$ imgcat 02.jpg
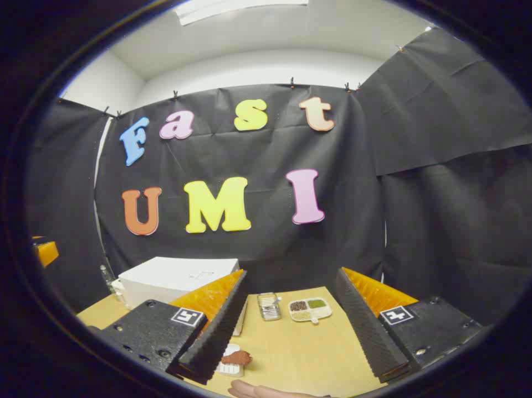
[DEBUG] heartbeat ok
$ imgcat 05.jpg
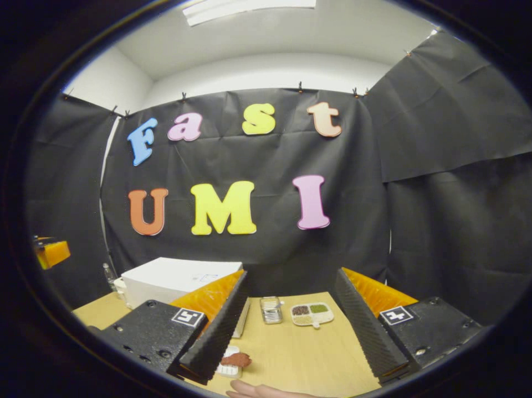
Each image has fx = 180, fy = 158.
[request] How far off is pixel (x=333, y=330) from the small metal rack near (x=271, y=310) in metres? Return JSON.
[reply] {"result_m": 0.262}
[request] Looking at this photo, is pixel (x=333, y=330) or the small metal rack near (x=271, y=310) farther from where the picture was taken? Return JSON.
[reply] {"result": "small metal rack near (x=271, y=310)"}
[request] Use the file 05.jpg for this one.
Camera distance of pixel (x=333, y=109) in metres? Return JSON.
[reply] {"result_m": 0.899}
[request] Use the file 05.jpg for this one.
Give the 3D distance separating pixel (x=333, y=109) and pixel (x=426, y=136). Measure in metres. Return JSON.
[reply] {"result_m": 0.597}
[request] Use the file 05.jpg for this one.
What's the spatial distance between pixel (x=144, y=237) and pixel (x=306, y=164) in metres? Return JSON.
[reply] {"result_m": 1.038}
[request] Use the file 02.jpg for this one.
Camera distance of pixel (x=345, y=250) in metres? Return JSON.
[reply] {"result_m": 0.818}
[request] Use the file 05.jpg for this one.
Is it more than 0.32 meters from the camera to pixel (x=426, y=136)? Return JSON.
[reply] {"result": true}
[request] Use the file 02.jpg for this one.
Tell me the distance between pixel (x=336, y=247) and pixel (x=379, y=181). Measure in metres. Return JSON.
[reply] {"result_m": 0.462}
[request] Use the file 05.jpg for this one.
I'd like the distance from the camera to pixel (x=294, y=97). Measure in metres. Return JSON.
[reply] {"result_m": 0.947}
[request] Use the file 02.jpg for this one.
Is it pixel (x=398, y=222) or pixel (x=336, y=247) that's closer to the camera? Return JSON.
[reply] {"result": "pixel (x=398, y=222)"}
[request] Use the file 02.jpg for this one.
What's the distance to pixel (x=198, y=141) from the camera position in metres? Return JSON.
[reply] {"result_m": 0.909}
